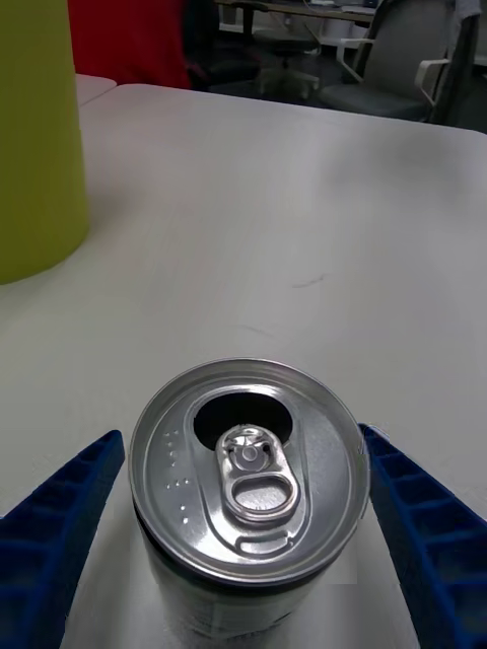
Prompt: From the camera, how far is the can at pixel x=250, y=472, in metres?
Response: About 0.085 metres.

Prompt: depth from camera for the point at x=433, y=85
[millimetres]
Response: About 2112 millimetres.

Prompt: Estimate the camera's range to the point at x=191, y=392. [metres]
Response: About 0.098 metres.

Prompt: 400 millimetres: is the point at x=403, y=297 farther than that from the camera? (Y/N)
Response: N.

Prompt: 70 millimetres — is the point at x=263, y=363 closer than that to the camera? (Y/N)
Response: N.

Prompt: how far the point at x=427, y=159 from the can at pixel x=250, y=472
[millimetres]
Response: About 549 millimetres.

